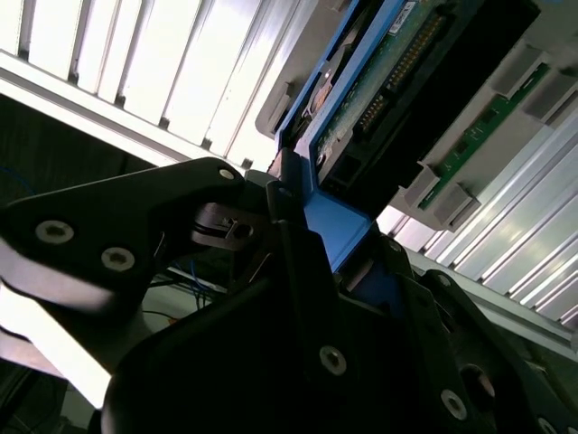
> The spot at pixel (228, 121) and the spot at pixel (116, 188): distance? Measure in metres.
0.235
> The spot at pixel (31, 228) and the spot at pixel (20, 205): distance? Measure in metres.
0.007
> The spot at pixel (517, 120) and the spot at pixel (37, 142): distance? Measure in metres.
1.393
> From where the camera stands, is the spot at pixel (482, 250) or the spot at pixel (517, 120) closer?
spot at pixel (517, 120)
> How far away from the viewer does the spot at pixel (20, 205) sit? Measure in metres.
0.069
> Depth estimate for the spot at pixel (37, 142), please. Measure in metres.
1.202
